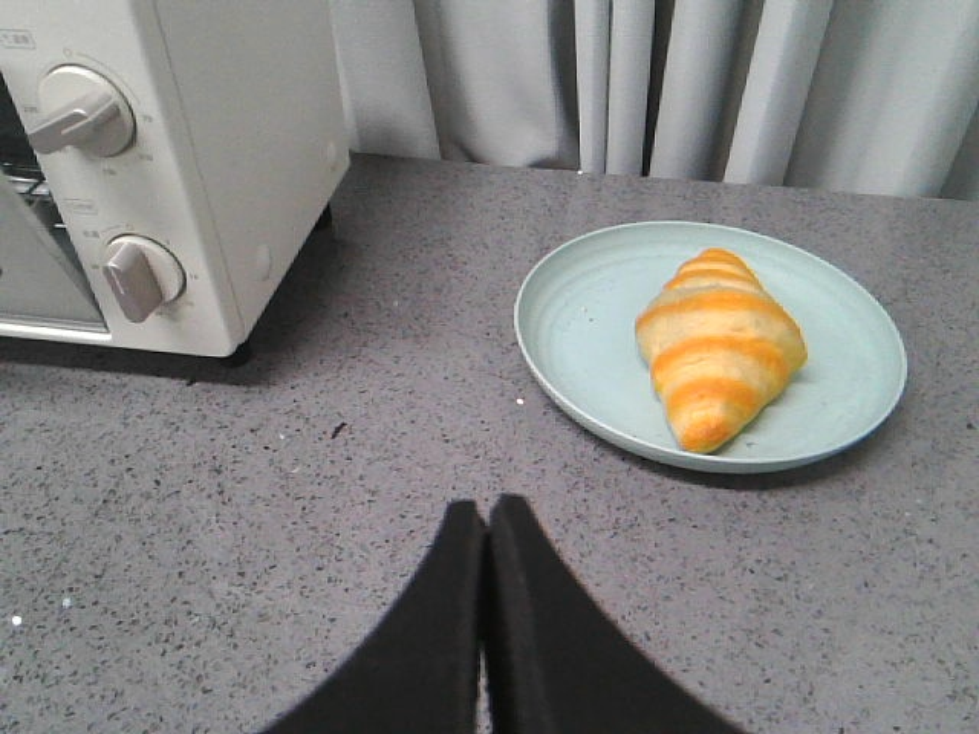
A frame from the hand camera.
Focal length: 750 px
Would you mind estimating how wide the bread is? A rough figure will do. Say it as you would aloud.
Seven centimetres

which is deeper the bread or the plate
The plate

